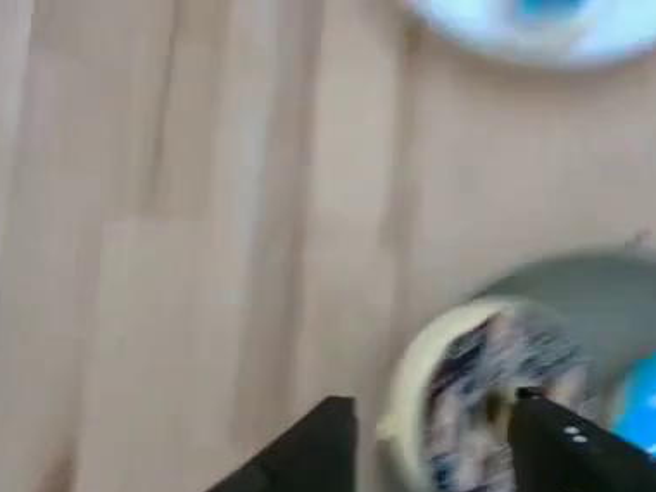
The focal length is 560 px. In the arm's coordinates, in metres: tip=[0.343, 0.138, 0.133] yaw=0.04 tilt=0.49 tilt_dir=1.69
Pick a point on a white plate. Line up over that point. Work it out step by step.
White plate: at (620, 28)
Where the gripper would land: (418, 397)
Gap right in the picture: about 0.089 m
Gap up in the picture: about 0.160 m
Picture right, in the arm's axes = (cos(yaw), sin(yaw)) = (cos(0.04), sin(0.04)) = (0.999, 0.040)
Picture up, in the arm's axes = (-sin(yaw), cos(yaw)) = (-0.040, 0.999)
Move = gap right * picture right + gap up * picture up = 0.089 * (0.999, 0.040) + 0.160 * (-0.040, 0.999) = (0.083, 0.163) m
Target = tip + move = (0.343, 0.138) + (0.083, 0.163) = (0.426, 0.301) m
Length of the move = sqrt(0.083^2 + 0.163^2) = 0.183 m
Lined up already (within 0.02 m)? 0.183 >= 0.02, so no
